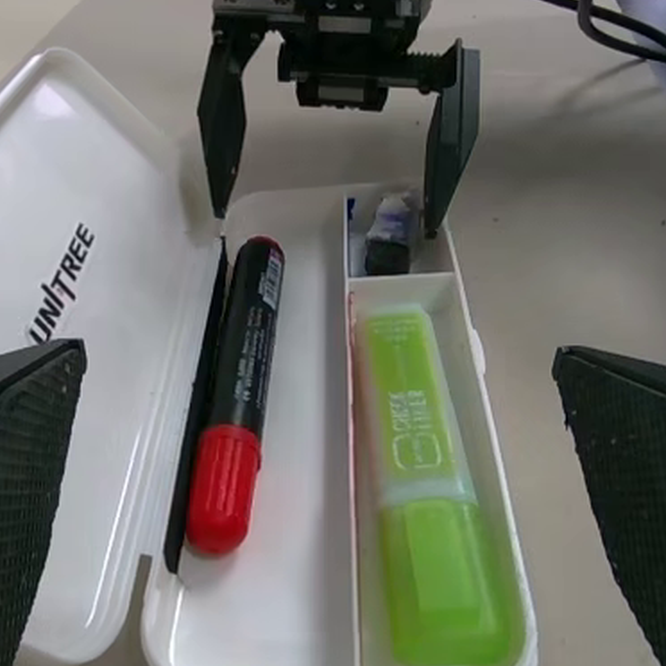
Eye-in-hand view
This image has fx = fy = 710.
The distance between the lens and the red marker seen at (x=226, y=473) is 191 mm.
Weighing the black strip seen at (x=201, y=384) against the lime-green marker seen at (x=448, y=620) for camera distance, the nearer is the lime-green marker.
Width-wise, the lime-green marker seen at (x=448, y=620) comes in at 25 mm.
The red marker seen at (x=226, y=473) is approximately 16 mm in width.
